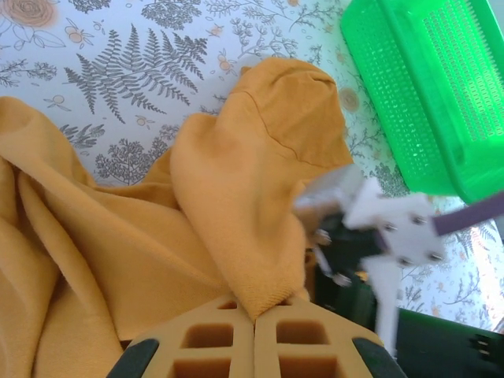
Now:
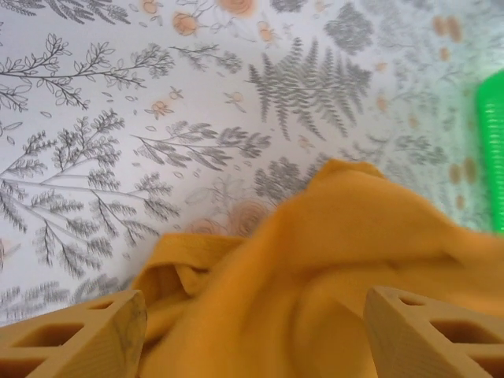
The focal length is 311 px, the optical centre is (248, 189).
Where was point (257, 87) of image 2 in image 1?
[78, 86]
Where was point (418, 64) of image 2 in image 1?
[262, 17]
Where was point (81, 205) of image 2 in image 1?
out of view
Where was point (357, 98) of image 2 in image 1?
[194, 66]
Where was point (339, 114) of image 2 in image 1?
[177, 86]
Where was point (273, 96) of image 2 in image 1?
[98, 89]
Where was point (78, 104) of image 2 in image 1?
out of view
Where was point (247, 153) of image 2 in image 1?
[82, 144]
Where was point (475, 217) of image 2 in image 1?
[366, 141]
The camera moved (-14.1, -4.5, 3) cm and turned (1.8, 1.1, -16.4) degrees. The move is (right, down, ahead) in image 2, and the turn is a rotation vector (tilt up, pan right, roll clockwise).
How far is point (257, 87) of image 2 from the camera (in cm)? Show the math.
Same point in image 1: (78, 86)
Lens distortion: small
Without the rotation = (78, 86) rotated by (-1.8, -1.1, 16.4) degrees = (107, 51)
Disparity in x = 107 - 257 = -150 px
Pixels from centre = 107 - 248 = -141 px
Depth = (focal length * move right - pixels from centre * move ahead) / disparity = (311 * (-14.1) - (-141) * 3) / (-150) = (-4385.1 - (-423)) / (-150) = -3962.1 / (-150) = 26.4 cm
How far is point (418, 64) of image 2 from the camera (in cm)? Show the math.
Same point in image 1: (262, 17)
Lens distortion: small
Without the rotation = (262, 17) rotated by (-1.8, -1.1, 16.4) degrees = (302, 40)
Disparity in x = 302 - 418 = -116 px
Pixels from centre = 302 - 248 = 54 px
Depth = (focal length * move right - pixels from centre * move ahead) / disparity = (311 * (-14.1) - 54 * 3) / (-116) = (-4385.1 - 162) / (-116) = -4547.1 / (-116) = 39.2 cm
